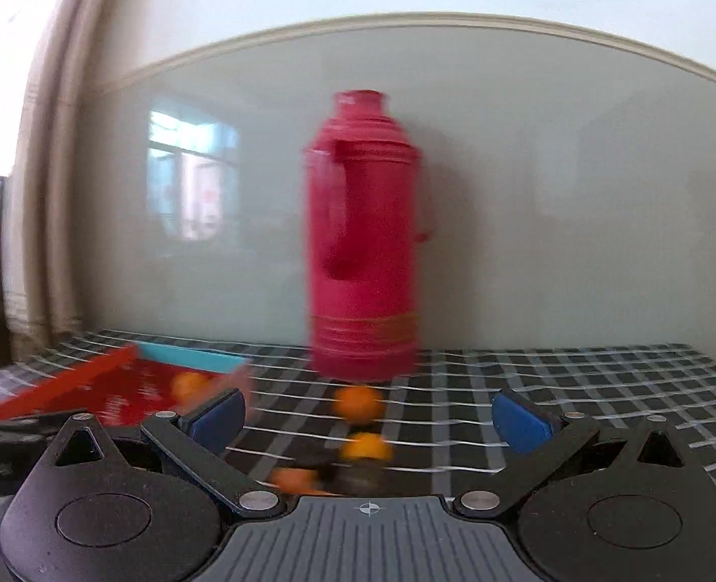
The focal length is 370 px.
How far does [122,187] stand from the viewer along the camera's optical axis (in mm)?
650

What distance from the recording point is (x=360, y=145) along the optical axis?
0.404m

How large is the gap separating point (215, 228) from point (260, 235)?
0.299ft

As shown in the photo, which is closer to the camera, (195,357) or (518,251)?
(195,357)

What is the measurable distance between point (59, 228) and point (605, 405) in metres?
0.962

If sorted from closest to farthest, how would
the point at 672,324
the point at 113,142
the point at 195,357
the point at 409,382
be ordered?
the point at 195,357, the point at 409,382, the point at 672,324, the point at 113,142

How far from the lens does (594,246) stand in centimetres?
50.9

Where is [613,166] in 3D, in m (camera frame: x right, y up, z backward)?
(0.410, 0.204, -0.485)

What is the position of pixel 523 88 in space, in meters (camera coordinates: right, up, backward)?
(0.260, 0.324, -0.496)

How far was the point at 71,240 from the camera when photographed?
646mm

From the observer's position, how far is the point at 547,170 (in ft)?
1.671

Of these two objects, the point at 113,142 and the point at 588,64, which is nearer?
the point at 588,64

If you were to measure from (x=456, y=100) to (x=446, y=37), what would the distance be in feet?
0.400

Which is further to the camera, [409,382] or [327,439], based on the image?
[409,382]

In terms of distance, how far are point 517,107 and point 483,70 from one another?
0.265 feet

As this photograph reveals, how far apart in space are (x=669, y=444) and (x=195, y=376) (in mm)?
389

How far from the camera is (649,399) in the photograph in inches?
12.90

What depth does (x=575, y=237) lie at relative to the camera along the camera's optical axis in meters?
0.513

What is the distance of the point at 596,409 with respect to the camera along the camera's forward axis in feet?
1.082

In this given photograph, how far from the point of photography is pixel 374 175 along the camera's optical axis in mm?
411

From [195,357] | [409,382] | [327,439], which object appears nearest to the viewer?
[327,439]

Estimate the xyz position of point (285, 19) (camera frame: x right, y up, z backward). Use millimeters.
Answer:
(-137, 500, -556)

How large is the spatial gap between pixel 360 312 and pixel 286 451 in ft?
0.626
